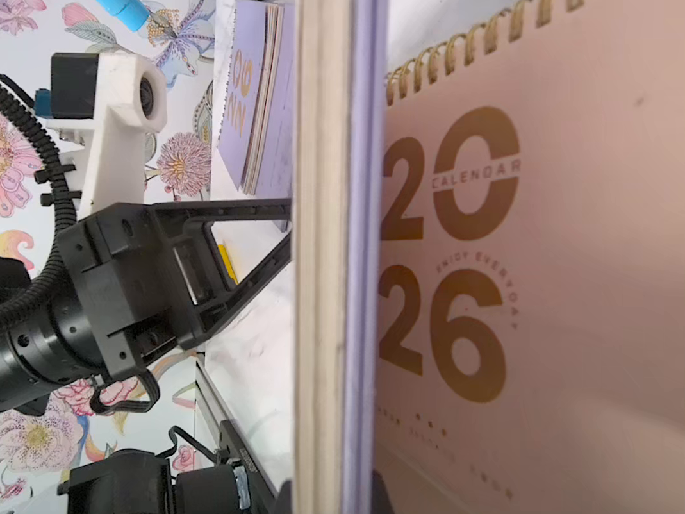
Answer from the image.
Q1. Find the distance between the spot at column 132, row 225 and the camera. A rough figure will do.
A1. It's 18 cm away.

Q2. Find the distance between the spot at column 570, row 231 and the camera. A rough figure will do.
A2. It's 10 cm away.

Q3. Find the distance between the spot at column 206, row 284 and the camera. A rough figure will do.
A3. It's 20 cm away.

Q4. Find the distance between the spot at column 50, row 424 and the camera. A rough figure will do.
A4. It's 61 cm away.

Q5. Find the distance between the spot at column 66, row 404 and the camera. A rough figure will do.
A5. It's 61 cm away.

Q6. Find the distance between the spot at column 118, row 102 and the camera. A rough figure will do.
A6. It's 20 cm away.

